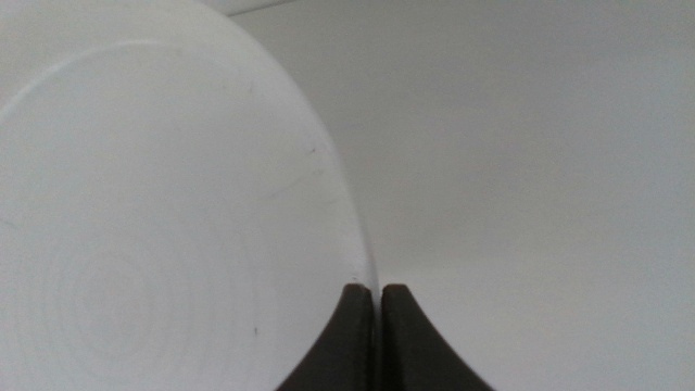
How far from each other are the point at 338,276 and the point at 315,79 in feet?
0.51

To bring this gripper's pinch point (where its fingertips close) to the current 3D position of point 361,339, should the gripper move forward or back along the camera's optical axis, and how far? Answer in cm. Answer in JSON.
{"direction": "back", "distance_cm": 2.9}

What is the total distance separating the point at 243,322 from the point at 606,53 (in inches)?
8.49

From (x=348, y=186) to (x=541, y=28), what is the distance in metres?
0.13

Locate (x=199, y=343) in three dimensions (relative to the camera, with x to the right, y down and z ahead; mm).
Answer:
(-44, 45, 153)

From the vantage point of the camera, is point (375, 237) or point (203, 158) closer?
point (203, 158)

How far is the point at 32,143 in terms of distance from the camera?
6.39 inches

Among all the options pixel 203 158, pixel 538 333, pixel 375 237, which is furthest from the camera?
pixel 375 237

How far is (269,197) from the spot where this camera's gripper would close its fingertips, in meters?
0.05

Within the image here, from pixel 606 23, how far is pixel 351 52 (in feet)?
0.42

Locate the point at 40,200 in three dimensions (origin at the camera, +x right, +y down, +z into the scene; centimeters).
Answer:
(-9.8, 0.1, 16.1)

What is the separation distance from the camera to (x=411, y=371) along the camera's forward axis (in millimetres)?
80

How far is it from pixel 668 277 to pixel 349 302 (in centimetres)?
17.9

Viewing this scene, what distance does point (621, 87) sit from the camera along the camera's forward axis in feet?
0.78

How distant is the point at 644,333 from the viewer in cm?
21.2

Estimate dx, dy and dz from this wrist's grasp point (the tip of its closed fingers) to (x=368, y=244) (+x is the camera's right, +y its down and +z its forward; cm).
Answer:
(0.7, -0.9, 12.6)

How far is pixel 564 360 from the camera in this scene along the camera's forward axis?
21.6 centimetres

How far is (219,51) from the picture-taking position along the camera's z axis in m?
0.15

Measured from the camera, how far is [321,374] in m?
0.08

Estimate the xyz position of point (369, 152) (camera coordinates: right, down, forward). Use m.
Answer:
(0.015, -0.024, 0.256)

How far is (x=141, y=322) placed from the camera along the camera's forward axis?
15.6cm

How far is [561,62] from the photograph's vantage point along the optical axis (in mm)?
247

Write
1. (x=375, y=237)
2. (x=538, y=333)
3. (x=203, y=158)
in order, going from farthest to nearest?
(x=375, y=237), (x=538, y=333), (x=203, y=158)

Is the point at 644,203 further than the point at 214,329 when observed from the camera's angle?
Yes

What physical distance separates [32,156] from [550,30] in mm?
237

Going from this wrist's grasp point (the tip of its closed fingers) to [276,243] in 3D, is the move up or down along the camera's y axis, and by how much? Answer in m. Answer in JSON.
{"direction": "up", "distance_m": 0.018}

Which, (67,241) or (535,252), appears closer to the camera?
(67,241)
